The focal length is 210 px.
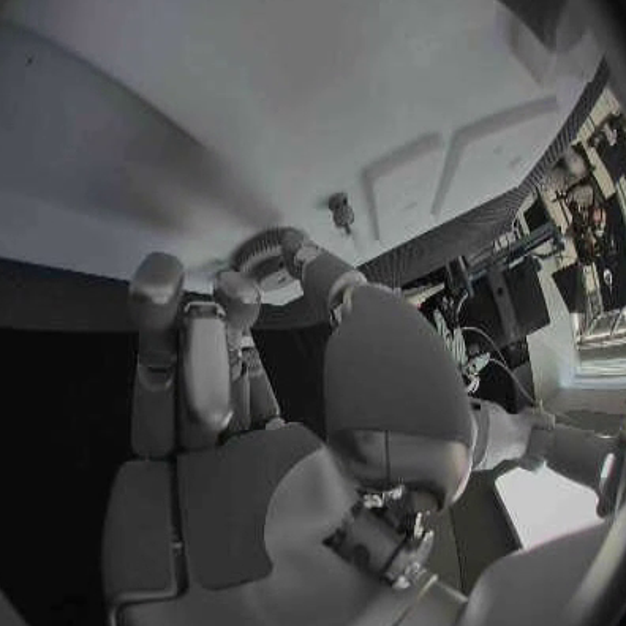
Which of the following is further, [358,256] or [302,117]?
[358,256]

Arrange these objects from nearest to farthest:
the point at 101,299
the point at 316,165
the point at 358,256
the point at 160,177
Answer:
the point at 160,177 → the point at 316,165 → the point at 101,299 → the point at 358,256

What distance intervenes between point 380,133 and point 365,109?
18 mm

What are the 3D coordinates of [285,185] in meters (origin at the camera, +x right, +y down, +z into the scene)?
(-0.014, -0.054, 0.104)

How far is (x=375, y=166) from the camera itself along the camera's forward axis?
0.361 feet

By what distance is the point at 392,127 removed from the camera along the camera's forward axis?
3.40 inches

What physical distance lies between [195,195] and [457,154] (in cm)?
15.9

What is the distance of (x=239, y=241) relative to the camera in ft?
0.440

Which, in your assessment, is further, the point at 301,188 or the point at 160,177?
the point at 301,188

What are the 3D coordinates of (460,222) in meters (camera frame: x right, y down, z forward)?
(0.222, -0.104, 0.266)

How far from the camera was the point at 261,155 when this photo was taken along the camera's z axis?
8.0 centimetres

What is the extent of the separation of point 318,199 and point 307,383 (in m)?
1.174

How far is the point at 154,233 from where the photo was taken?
0.091m

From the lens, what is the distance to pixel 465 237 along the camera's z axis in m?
0.362

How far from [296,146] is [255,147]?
0.062 ft

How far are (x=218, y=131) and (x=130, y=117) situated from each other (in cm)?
3.1

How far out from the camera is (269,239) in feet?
0.461

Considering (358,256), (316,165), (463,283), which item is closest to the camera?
(316,165)

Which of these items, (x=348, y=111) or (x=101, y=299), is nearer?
(x=348, y=111)

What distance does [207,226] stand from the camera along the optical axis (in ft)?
0.353

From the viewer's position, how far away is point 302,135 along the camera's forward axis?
0.078 m

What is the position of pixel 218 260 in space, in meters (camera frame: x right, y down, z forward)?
(-0.069, -0.031, 0.144)

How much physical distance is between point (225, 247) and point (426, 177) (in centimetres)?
14.3
